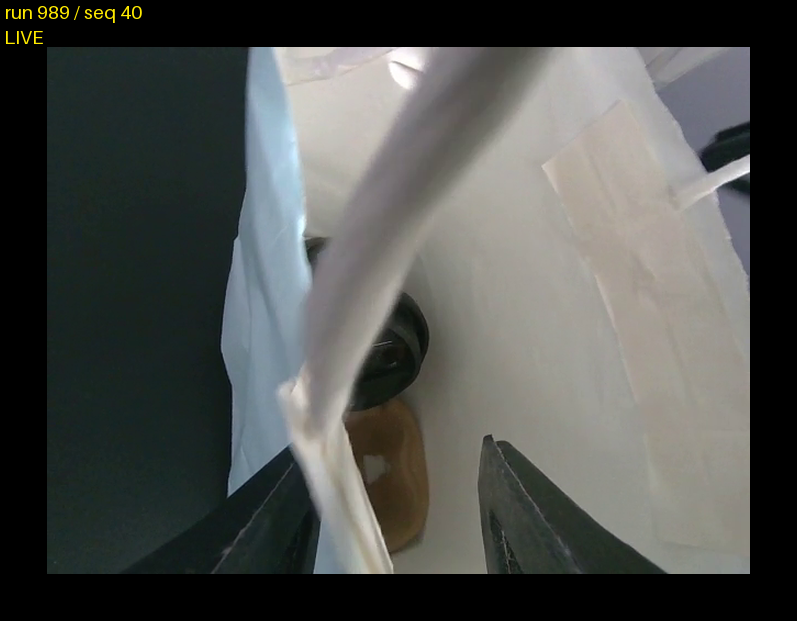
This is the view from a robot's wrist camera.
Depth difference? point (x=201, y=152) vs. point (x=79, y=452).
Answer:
Around 4.0 in deeper.
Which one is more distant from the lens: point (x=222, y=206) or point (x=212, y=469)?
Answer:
My answer is point (x=222, y=206).
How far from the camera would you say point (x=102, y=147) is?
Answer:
Maybe 13.1 in.
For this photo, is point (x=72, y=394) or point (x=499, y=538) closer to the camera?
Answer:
Point (x=499, y=538).
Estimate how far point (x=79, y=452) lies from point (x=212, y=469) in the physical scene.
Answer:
3.1 in or so.
